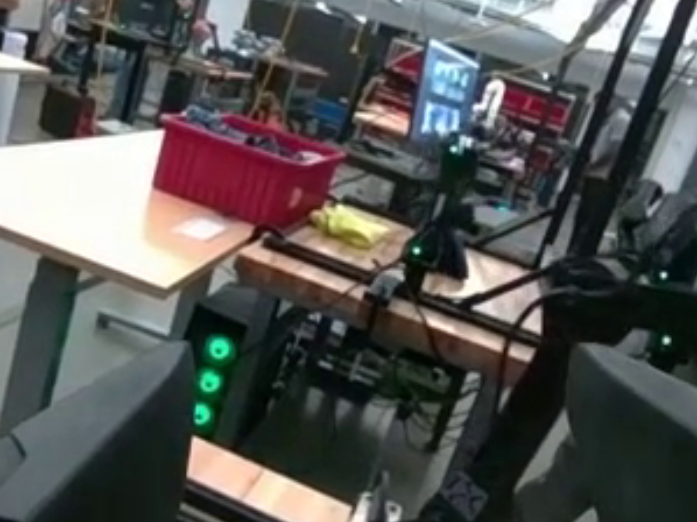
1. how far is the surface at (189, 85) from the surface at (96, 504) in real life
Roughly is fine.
518 cm.
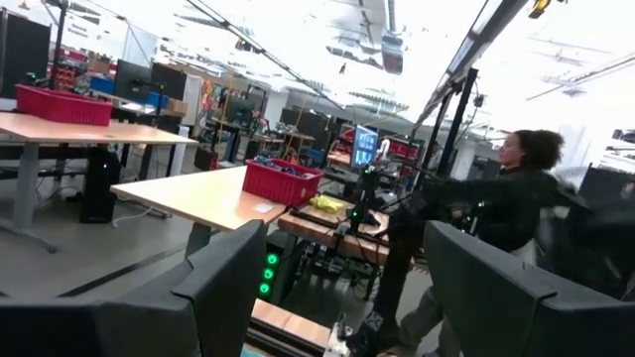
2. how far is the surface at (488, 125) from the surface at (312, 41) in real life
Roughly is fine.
314 cm.
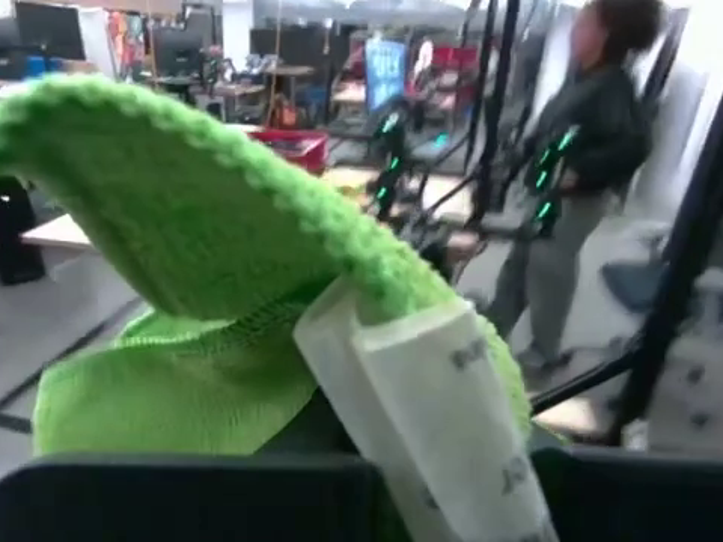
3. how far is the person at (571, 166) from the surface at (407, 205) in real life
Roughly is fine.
64 cm.
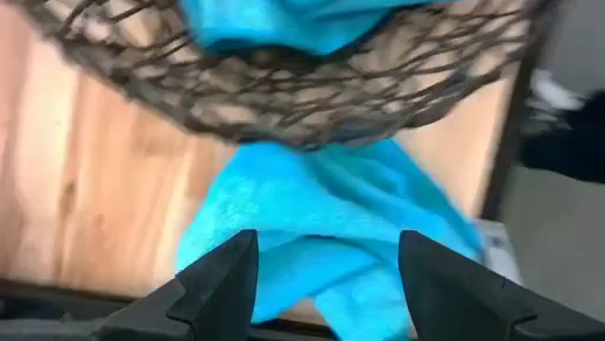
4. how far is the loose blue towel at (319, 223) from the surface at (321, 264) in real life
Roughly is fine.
4 cm.
